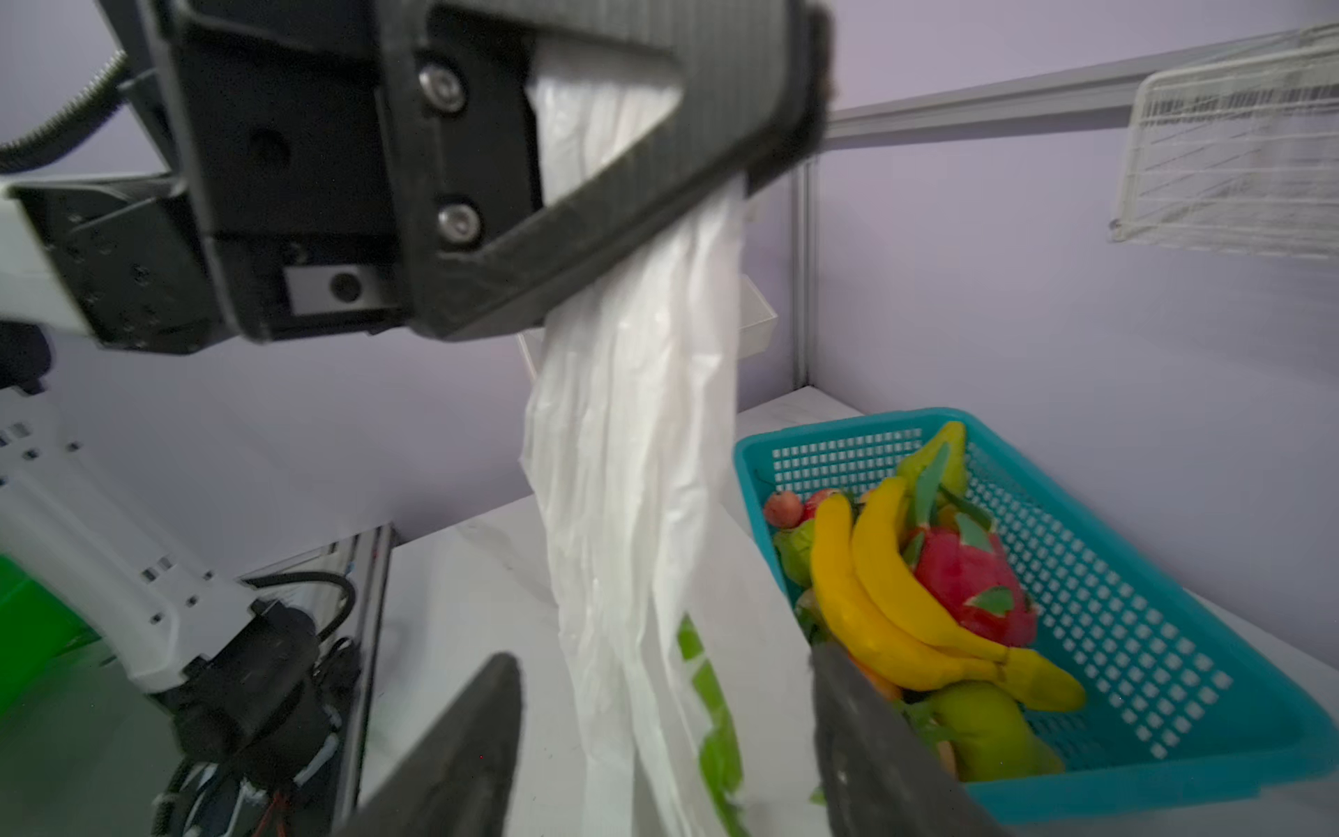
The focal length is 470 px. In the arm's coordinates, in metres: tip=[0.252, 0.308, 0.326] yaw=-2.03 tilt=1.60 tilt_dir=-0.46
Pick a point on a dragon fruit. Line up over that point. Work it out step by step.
Dragon fruit: pixel (964, 573)
Going straight down, the gripper lands at: (656, 672)
Gap right in the picture ≈ 0.210 m
Gap up in the picture ≈ 0.202 m
Picture right, in the arm's axes = (cos(yaw), sin(yaw)) = (cos(-2.03), sin(-2.03)) = (-0.443, -0.896)
Picture up, in the arm's axes = (-sin(yaw), cos(yaw)) = (0.896, -0.443)
Move = gap right × picture right + gap up × picture up = 0.210 × (-0.443, -0.896) + 0.202 × (0.896, -0.443) = (0.088, -0.278) m
Target = tip + move = (0.252, 0.308) + (0.088, -0.278) = (0.340, 0.030) m
Distance to move = √(0.088² + (-0.278)²) = 0.292 m
Lined up already (within 0.02 m)? 0.292 ≥ 0.02, so no
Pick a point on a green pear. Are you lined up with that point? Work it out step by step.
Green pear: pixel (992, 732)
Going straight down, the gripper lands at: (656, 672)
Gap right in the picture ≈ 0.180 m
Gap up in the picture ≈ 0.114 m, ignoring height (the point only appears below the landing spot because of the viewpoint)
Picture right, in the arm's axes = (cos(yaw), sin(yaw)) = (cos(-2.03), sin(-2.03)) = (-0.443, -0.896)
Picture up, in the arm's axes = (-sin(yaw), cos(yaw)) = (0.896, -0.443)
Move = gap right × picture right + gap up × picture up = 0.180 × (-0.443, -0.896) + 0.114 × (0.896, -0.443) = (0.022, -0.212) m
Target = tip + move = (0.252, 0.308) + (0.022, -0.212) = (0.274, 0.096) m
Distance to move = √(0.022² + (-0.212)²) = 0.213 m
Lined up (within 0.02 m)? 0.213 ≥ 0.02, so no
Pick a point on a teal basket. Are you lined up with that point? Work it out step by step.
Teal basket: pixel (1160, 653)
Going straight down, the gripper lands at: (656, 672)
Gap right in the picture ≈ 0.307 m
Gap up in the picture ≈ 0.145 m
Picture right, in the arm's axes = (cos(yaw), sin(yaw)) = (cos(-2.03), sin(-2.03)) = (-0.443, -0.896)
Picture up, in the arm's axes = (-sin(yaw), cos(yaw)) = (0.896, -0.443)
Move = gap right × picture right + gap up × picture up = 0.307 × (-0.443, -0.896) + 0.145 × (0.896, -0.443) = (-0.006, -0.339) m
Target = tip + move = (0.252, 0.308) + (-0.006, -0.339) = (0.246, -0.031) m
Distance to move = √((-0.006)² + (-0.339)²) = 0.339 m
Lined up (within 0.02 m)? 0.339 ≥ 0.02, so no
